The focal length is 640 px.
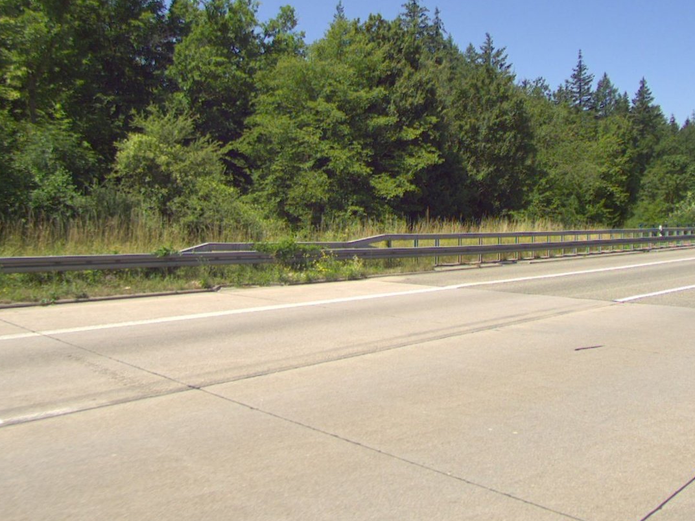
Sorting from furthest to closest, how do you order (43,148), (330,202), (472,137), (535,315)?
1. (472,137)
2. (330,202)
3. (43,148)
4. (535,315)

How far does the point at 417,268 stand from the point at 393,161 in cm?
941

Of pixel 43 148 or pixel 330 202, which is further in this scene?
pixel 330 202

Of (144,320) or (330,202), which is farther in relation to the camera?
(330,202)

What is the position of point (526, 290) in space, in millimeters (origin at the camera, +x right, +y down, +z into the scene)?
(4008, 645, 15086)

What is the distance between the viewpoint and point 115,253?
50.7ft

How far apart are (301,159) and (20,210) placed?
16878 mm

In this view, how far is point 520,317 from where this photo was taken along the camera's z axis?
10.8 metres

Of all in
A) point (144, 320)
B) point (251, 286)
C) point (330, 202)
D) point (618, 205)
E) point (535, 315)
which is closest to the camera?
point (144, 320)

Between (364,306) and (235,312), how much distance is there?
2480 millimetres

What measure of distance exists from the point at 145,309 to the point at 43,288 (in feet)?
7.94

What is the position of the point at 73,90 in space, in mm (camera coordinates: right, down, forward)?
(-14931, -8931, 33513)

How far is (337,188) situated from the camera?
31.0m

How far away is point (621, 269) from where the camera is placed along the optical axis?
2239cm

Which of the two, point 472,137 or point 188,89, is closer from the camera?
point 188,89

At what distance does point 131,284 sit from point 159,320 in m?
3.79

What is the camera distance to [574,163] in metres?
51.5

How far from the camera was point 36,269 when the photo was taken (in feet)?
40.5

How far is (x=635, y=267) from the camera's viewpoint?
75.8 feet

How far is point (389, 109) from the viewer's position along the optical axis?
95.3ft

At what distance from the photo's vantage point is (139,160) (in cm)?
1997

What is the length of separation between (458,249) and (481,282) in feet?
18.1

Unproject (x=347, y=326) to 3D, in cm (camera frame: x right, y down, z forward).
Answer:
(-1, 94, 968)
